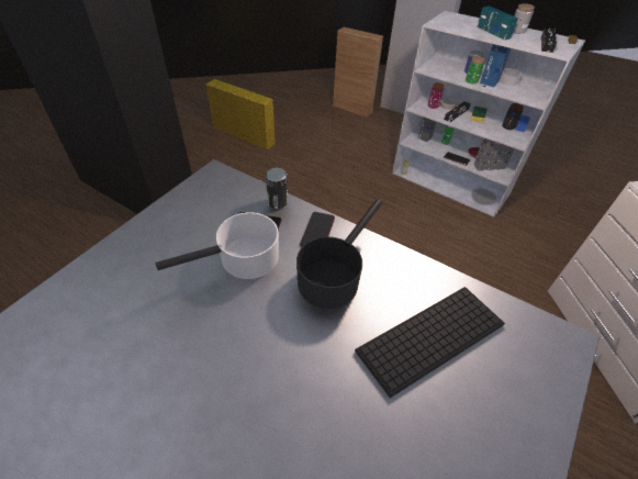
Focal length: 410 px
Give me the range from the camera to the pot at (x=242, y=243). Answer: 120.0 centimetres
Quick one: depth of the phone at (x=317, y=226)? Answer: 125.2 centimetres
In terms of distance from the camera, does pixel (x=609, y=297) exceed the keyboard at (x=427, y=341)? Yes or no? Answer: Yes
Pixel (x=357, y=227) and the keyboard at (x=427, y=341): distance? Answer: 33.7 centimetres
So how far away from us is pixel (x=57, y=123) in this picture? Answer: 232.1 centimetres
